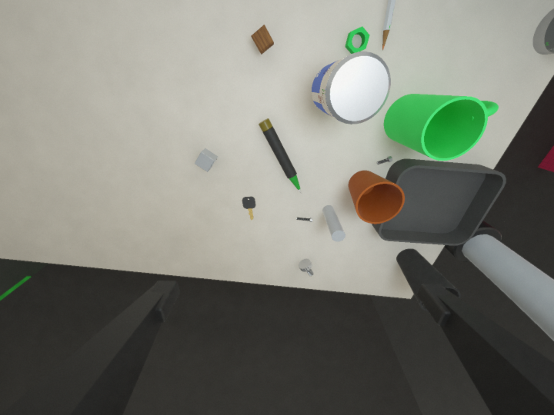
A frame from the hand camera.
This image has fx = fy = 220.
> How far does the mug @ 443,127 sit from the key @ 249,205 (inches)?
approx 13.0 inches
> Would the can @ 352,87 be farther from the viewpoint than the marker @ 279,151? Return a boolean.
false
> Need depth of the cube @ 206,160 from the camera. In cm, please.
That's 35.7 centimetres.
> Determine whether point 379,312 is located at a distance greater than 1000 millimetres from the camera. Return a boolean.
true
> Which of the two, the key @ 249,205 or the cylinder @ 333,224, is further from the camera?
I think the key.
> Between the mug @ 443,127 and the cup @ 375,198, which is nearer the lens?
The mug is nearer.
